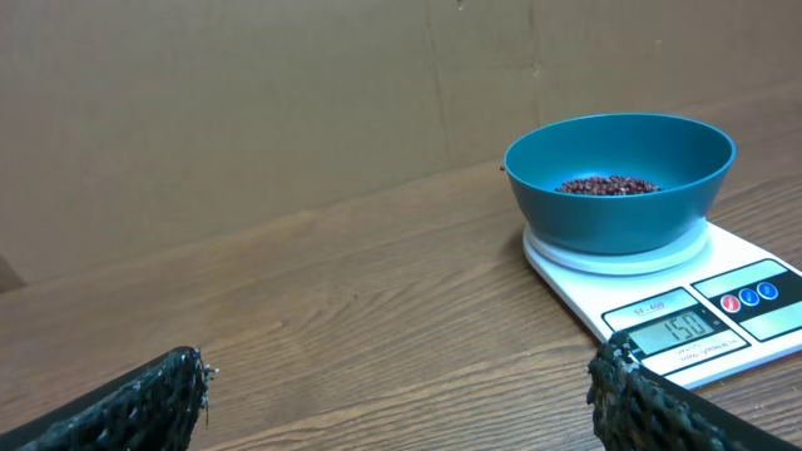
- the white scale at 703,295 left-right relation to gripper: right
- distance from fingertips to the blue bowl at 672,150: 37.1 centimeters
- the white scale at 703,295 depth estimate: 28.4 centimeters
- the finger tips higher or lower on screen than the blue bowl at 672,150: lower
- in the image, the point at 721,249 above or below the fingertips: above
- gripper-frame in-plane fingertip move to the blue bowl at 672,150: 24.0 centimeters to the right / 2.5 centimeters down
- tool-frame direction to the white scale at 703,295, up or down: down
